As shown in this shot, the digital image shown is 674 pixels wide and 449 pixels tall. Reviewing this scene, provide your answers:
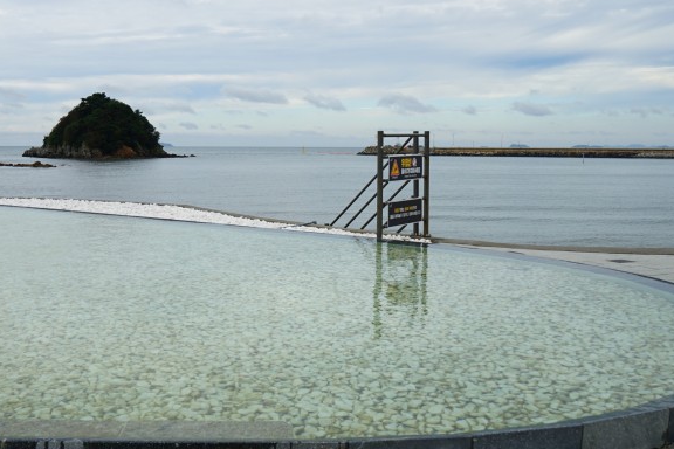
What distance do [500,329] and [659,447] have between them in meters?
2.31

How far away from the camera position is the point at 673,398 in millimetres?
4366

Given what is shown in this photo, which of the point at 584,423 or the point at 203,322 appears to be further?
the point at 203,322

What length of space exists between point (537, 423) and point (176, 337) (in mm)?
3083

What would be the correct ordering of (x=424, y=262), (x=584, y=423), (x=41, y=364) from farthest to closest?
(x=424, y=262) > (x=41, y=364) > (x=584, y=423)

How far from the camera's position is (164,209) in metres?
20.4

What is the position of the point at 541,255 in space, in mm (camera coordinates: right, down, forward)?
(3178, 484, 11014)

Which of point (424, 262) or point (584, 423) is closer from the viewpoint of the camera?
point (584, 423)

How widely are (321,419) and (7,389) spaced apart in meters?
2.15

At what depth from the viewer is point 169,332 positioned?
5922 mm

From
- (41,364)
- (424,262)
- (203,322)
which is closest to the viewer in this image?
(41,364)

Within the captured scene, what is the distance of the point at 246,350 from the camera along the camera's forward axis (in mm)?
5442

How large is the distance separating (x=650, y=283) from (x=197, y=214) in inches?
542

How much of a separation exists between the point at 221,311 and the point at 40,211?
1318 cm

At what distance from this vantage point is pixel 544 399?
4559 mm

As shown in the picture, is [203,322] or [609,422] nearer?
[609,422]

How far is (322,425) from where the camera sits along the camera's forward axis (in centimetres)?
402

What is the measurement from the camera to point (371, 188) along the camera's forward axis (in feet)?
170

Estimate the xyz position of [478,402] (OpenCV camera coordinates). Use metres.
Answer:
(0.88, 1.14, 4.44)

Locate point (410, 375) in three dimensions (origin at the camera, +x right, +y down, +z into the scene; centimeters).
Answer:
(51, 109, 494)

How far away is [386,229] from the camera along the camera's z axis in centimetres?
1845

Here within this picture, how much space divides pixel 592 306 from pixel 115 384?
16.4 feet

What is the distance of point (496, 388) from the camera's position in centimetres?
470
